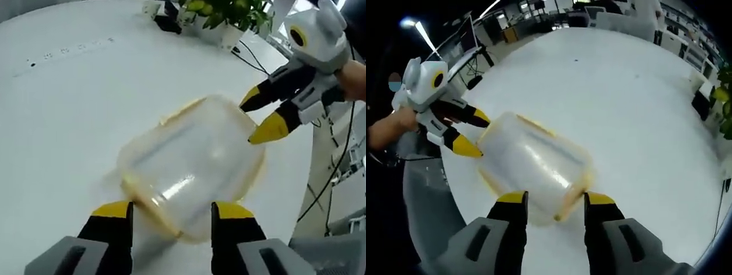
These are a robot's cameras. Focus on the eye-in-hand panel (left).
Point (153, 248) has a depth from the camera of 15.4 cm.
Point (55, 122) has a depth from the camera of 18.4 cm.
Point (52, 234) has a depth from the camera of 11.3 cm.
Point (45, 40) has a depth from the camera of 26.1 cm.
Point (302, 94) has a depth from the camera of 14.7 cm.
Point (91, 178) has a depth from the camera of 17.1 cm.
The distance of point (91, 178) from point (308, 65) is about 31.6 cm.
